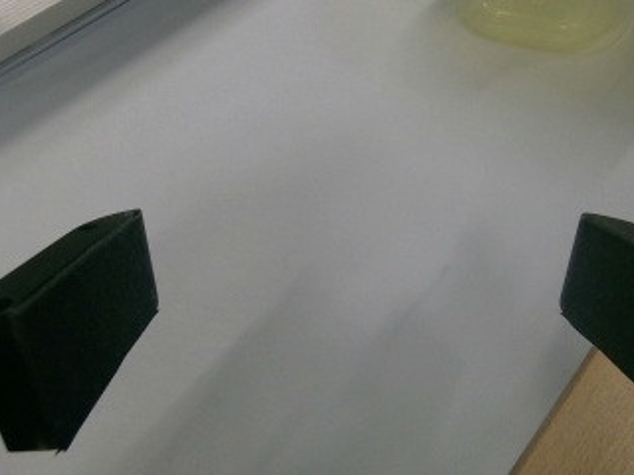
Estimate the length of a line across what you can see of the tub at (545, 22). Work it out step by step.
Actual size ≈ 6.8 cm
Edge pixels: (468, 27), (627, 27)
Size in the image = 627 − 468 = 159 px
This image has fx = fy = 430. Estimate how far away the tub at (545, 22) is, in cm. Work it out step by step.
Depth = focal length × actual size / size in the image = 430 × 6.8 / 159 = 18.4 cm
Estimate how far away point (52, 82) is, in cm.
19.0
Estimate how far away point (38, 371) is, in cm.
6.3
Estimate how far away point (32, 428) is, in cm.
6.4
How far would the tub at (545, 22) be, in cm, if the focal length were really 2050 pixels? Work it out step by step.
Depth = focal length × actual size / size in the image = 2050 × 6.8 / 159 = 87.7 cm
